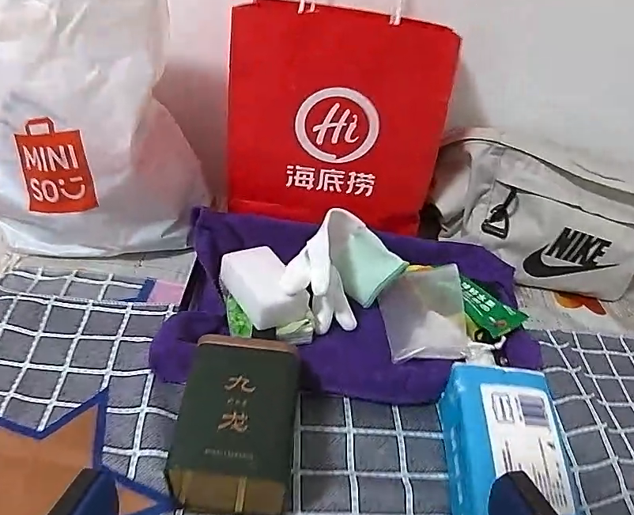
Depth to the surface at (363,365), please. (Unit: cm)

Around 39.2 cm

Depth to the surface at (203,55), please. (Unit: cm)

Around 55.7 cm

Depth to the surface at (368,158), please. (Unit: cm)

Around 51.9 cm

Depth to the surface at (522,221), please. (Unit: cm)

Around 54.6 cm

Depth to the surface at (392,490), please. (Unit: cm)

Around 33.6 cm

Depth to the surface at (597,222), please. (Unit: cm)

Around 54.0 cm

